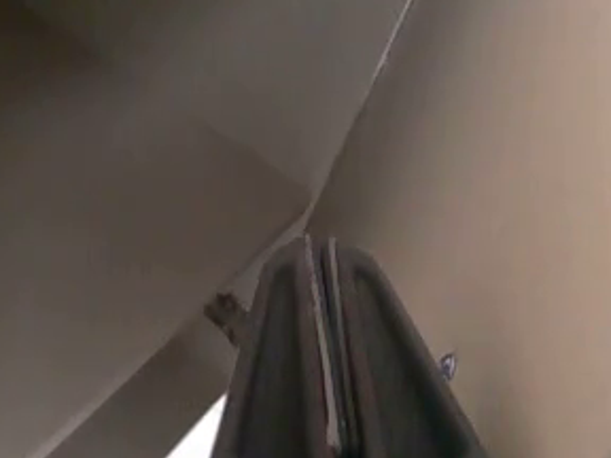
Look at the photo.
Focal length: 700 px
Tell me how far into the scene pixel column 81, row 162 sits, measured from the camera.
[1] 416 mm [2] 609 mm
1

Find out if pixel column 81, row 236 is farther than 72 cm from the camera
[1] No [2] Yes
1

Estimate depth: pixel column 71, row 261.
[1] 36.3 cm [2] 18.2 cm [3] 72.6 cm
1

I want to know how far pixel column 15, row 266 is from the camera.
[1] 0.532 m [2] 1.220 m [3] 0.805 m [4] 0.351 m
4

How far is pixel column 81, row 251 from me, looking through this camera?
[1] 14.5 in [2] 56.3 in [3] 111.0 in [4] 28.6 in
1

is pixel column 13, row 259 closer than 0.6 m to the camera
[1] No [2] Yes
2

